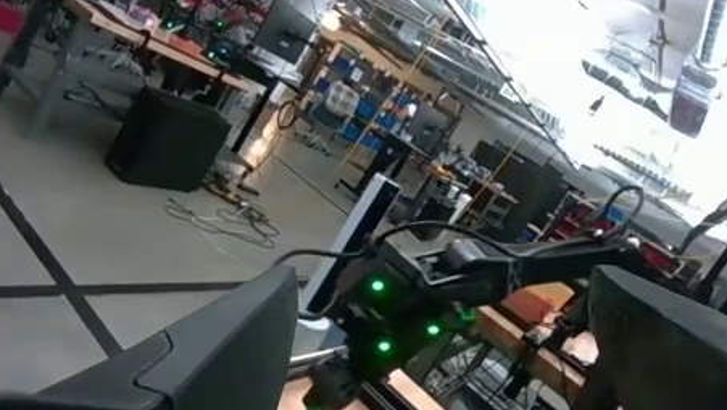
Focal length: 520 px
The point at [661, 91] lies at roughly 4.57 m from the camera.
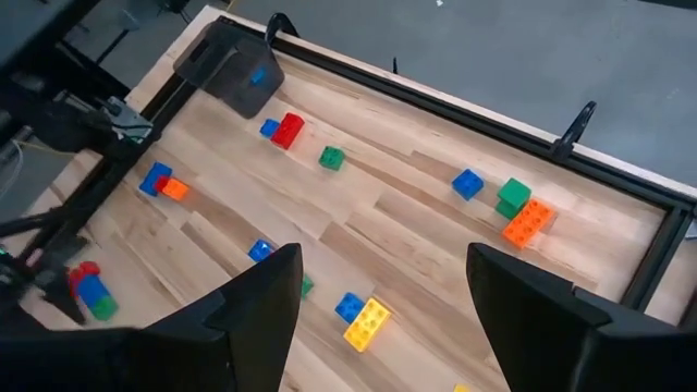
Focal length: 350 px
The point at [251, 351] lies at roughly 0.07 m from the camera.
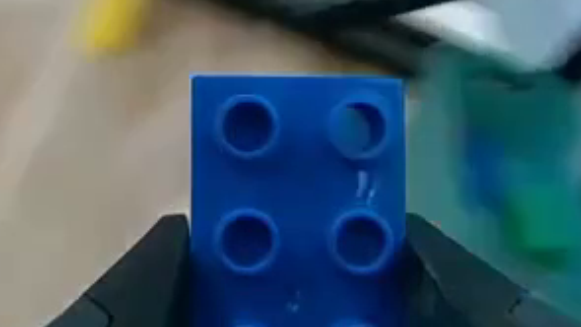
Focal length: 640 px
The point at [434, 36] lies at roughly 0.61 m from the camera.
